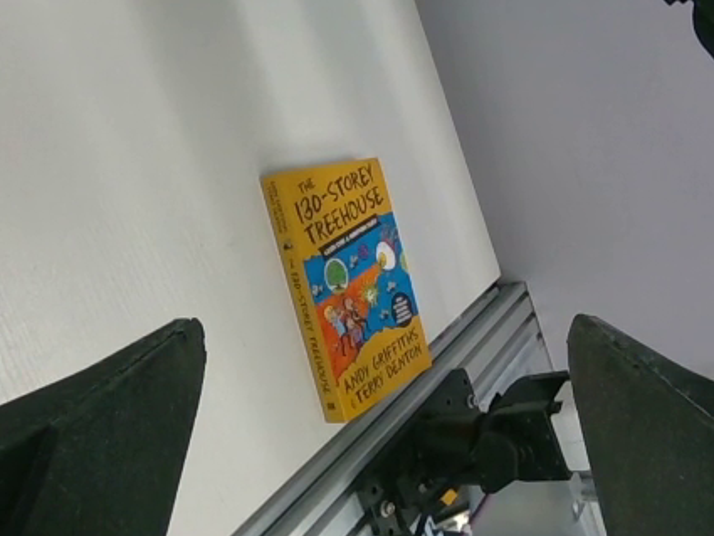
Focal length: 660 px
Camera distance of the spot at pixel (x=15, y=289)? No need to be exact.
0.35 meters.
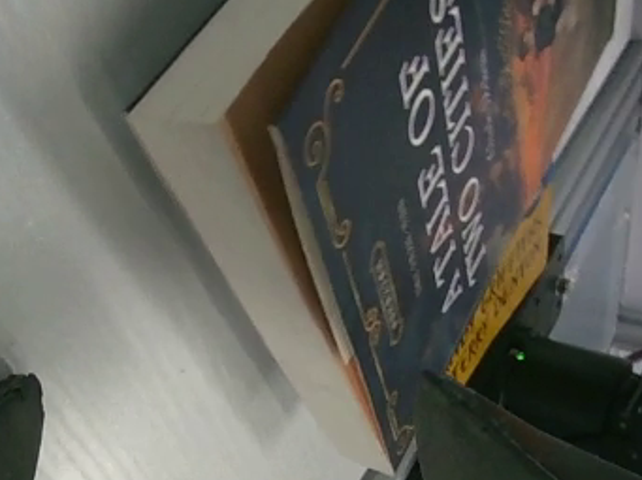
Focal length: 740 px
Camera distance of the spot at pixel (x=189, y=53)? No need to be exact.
0.14 meters.
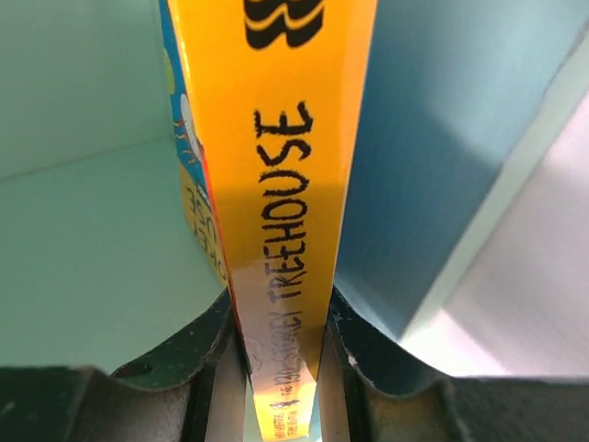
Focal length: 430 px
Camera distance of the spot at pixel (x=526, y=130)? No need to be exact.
0.08 meters.
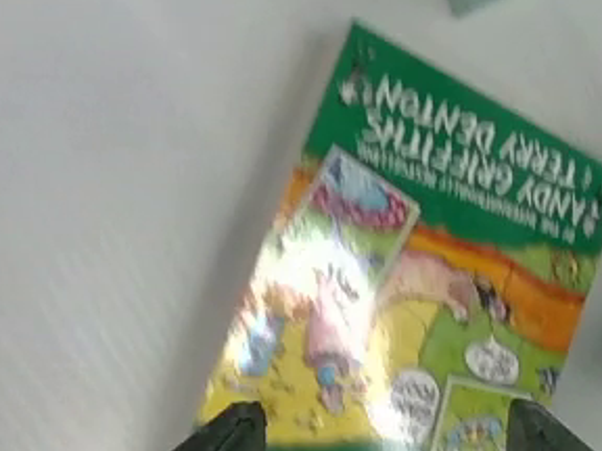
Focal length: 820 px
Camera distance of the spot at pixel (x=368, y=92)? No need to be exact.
0.29 meters.
